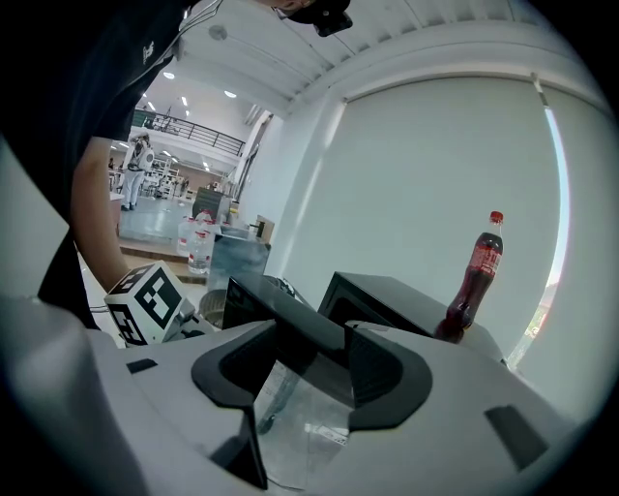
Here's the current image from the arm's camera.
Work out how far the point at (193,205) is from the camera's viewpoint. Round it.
189 cm
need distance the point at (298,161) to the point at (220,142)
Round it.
596 cm
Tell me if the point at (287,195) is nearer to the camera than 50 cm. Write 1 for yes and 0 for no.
0
